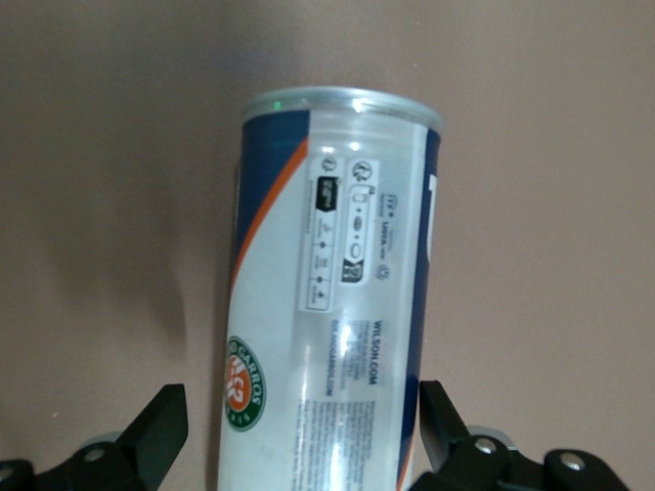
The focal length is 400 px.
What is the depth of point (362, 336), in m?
0.122
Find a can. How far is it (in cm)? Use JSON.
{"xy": [332, 306], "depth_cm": 12.0}
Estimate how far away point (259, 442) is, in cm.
12.4
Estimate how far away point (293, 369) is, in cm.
12.0
